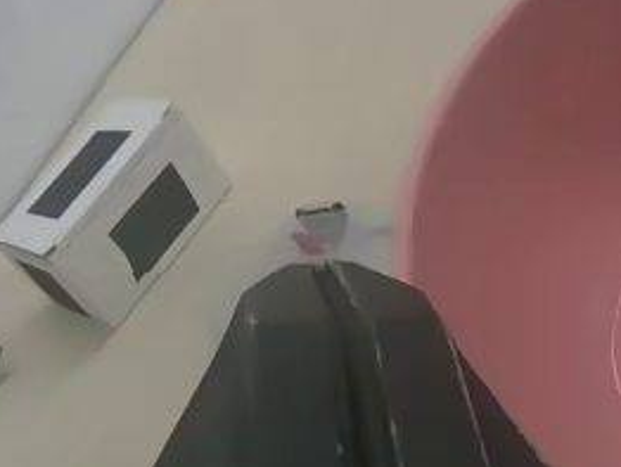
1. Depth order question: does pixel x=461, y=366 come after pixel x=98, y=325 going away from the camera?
no
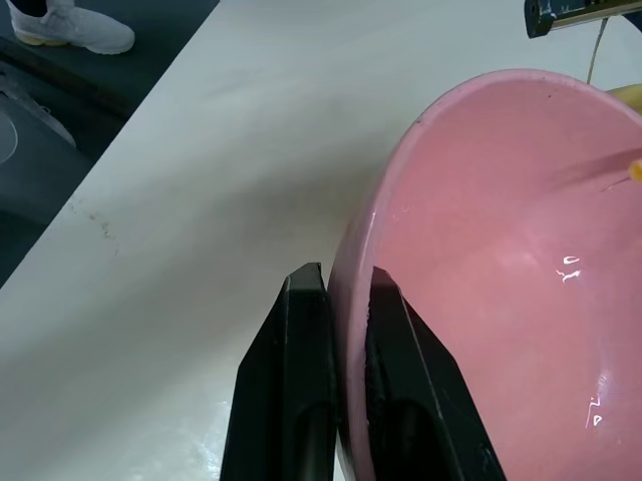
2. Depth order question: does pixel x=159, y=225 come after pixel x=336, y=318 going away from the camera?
yes
